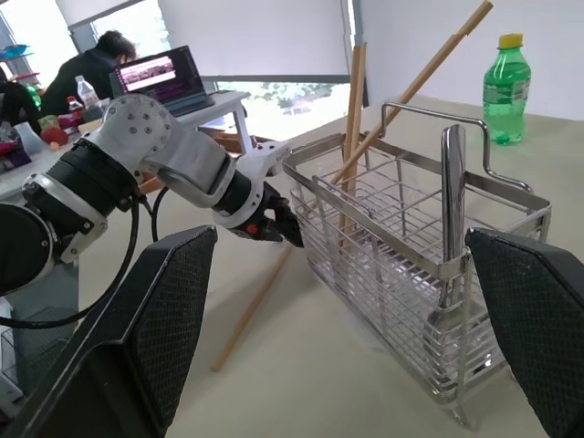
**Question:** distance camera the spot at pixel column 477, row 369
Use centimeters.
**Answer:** The spot at pixel column 477, row 369 sits about 24.6 centimeters away.

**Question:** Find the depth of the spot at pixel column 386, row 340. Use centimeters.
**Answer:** That's 30.8 centimeters.

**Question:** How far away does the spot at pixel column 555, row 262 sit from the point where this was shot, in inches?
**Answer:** I'd say 2.8 inches.

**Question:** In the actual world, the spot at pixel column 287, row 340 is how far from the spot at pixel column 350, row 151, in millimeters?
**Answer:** About 191 millimeters, straight-line.

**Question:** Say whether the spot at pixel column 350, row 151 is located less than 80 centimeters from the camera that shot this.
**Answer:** yes

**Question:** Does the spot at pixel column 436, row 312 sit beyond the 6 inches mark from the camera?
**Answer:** yes

